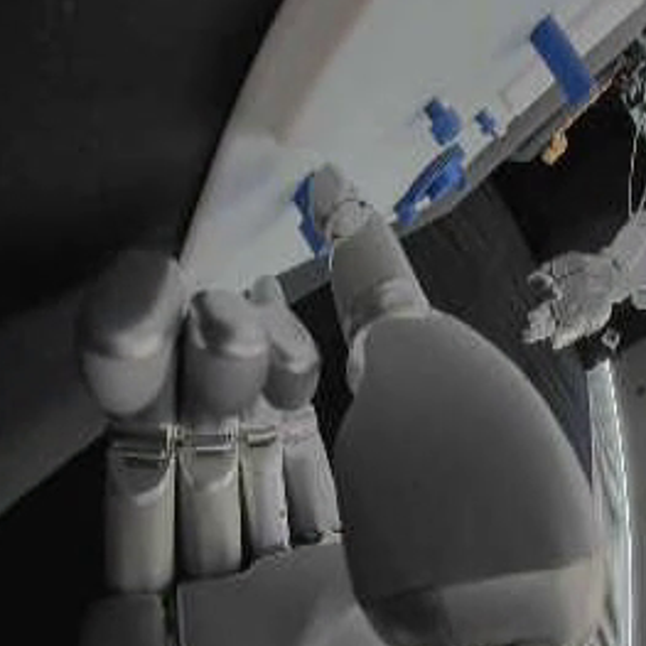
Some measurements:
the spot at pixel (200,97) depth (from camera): 87 mm
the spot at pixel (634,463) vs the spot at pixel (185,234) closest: the spot at pixel (185,234)
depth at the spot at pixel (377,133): 140 mm
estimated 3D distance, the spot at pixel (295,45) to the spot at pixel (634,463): 2636 mm
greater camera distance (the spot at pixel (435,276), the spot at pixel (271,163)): the spot at pixel (435,276)
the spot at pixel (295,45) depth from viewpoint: 77 mm
